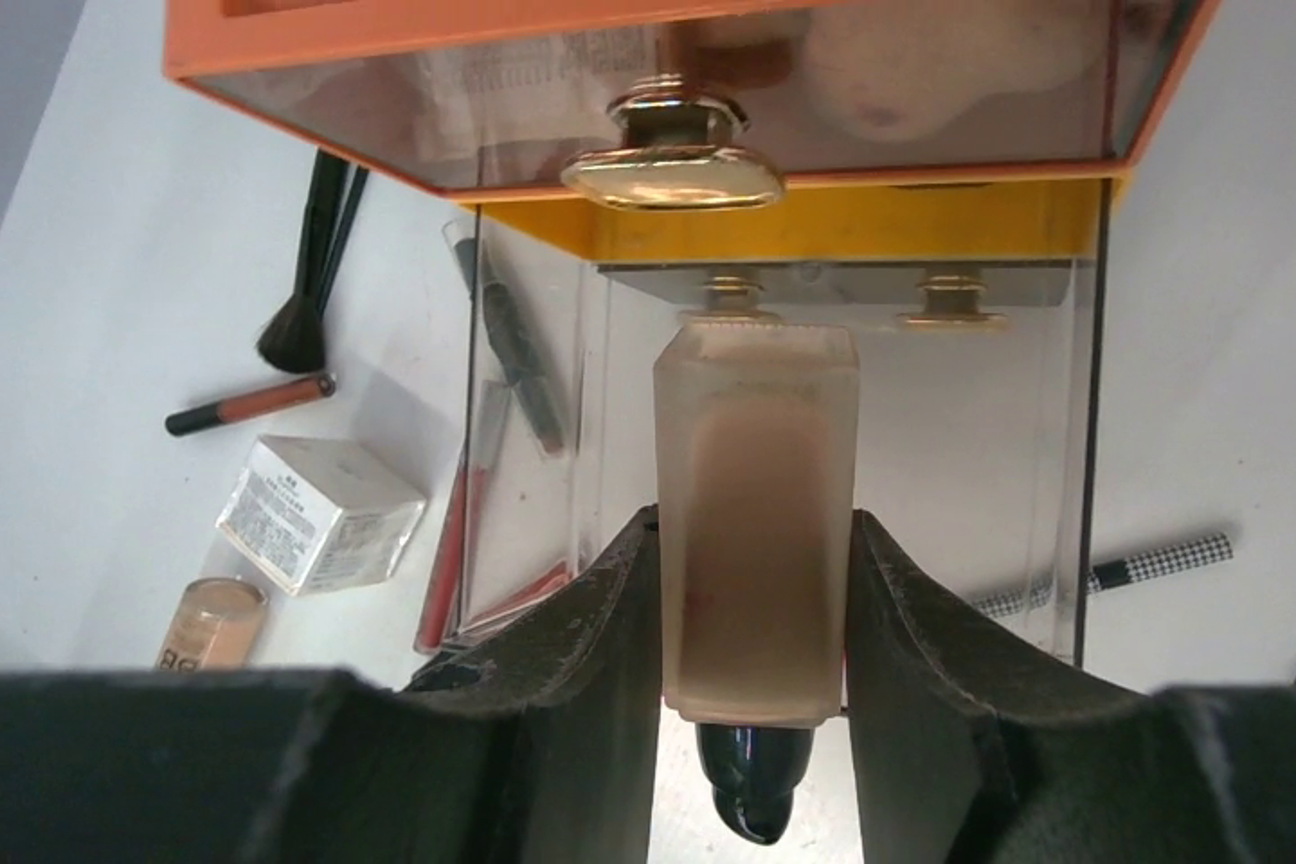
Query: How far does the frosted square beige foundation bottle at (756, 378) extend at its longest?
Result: 6.8 cm
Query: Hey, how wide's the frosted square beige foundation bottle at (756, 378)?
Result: 3.1 cm
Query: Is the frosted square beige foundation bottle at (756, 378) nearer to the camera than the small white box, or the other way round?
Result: The frosted square beige foundation bottle
